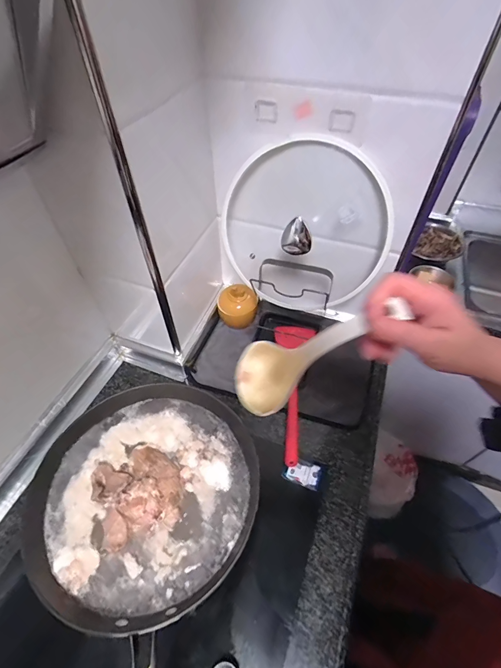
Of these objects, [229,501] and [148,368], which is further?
[148,368]

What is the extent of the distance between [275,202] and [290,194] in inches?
1.75

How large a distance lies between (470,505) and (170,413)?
4.597 ft

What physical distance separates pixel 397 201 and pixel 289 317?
1.167 feet

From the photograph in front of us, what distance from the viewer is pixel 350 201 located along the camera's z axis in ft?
1.952

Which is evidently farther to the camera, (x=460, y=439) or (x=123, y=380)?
(x=460, y=439)

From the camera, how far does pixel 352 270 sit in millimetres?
698

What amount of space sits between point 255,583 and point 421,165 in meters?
0.682

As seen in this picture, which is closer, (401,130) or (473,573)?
(401,130)

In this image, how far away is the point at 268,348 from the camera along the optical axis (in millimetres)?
374

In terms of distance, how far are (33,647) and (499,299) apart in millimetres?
1506

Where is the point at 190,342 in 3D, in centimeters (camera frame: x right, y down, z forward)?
(-13.6, 1.9, 75.9)

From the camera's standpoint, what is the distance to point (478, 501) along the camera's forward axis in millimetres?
1327

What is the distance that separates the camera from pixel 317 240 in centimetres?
67.8

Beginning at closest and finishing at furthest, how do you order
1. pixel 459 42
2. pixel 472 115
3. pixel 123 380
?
pixel 459 42 < pixel 472 115 < pixel 123 380

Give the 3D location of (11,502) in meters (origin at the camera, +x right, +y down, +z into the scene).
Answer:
(-0.418, 0.294, 0.585)

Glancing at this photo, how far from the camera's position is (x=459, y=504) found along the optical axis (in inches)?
53.67

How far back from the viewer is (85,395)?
687 millimetres

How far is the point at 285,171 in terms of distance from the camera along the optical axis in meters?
0.663

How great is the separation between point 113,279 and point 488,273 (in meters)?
1.210

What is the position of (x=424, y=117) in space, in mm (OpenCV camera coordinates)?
(240, -298, 459)

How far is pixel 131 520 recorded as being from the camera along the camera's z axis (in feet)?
1.476

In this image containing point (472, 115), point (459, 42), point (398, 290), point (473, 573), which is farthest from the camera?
point (473, 573)
